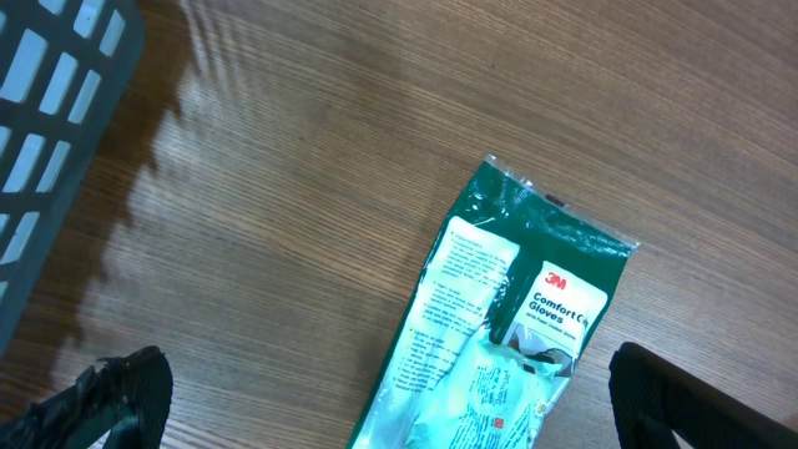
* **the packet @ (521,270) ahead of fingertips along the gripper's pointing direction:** 16.1 centimetres.
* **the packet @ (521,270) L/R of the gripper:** Right.
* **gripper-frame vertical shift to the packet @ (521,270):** 7.5 centimetres down.
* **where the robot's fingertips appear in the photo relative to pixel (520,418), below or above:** Above.
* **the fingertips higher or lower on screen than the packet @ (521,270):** Lower.
